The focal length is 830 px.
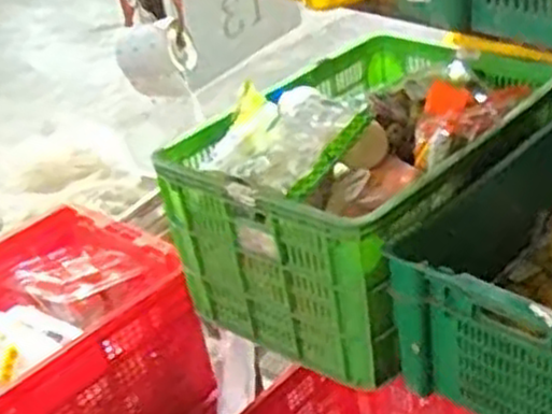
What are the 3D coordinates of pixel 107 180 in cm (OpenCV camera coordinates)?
(-44.8, -6.7, 236.6)

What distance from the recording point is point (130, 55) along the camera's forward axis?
1.45 m

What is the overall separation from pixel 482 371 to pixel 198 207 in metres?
0.49

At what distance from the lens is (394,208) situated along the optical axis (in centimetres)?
111.9

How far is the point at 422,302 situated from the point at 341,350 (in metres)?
0.18

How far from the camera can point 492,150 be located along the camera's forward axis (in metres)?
1.27

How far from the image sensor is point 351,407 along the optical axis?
5.774 ft

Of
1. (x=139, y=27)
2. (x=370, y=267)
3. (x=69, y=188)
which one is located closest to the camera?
(x=370, y=267)

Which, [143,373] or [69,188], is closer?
[143,373]

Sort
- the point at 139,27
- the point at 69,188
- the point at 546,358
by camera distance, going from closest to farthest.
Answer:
the point at 546,358
the point at 139,27
the point at 69,188

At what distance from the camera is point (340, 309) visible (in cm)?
118.0

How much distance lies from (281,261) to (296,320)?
9.4cm

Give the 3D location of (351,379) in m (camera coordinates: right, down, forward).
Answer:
(0.115, 0.261, 1.239)

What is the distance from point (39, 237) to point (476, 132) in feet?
2.91

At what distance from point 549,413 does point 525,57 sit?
714mm

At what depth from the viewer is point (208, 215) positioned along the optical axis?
1.29 metres

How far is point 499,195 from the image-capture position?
126.1 centimetres

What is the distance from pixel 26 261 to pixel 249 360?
0.47 metres

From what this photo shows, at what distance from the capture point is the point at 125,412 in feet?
5.09

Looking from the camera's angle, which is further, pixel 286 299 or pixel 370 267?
pixel 286 299

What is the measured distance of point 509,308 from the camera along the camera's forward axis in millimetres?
972

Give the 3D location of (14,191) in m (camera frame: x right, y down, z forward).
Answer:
(-0.686, -0.033, 2.366)
